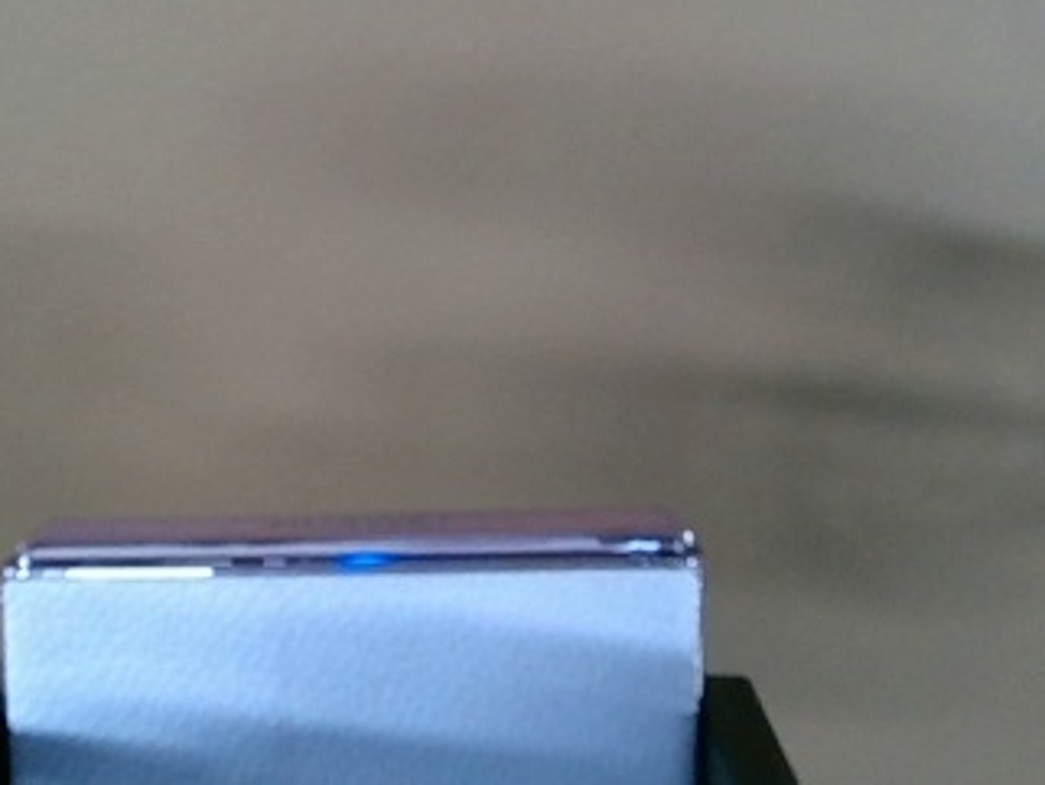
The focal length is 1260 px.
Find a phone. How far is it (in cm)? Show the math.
Pixel: (356, 773)
Edges: (14, 773), (691, 773)
Span in pixels = 691 − 14 = 677 px
Real span ≈ 7.5 cm
Distance = focal length × real span / span in pixels = 1260 × 7.5 / 677 = 14.0 cm
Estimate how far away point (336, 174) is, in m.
0.290
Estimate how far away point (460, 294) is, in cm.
30.0
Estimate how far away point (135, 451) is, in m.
0.305
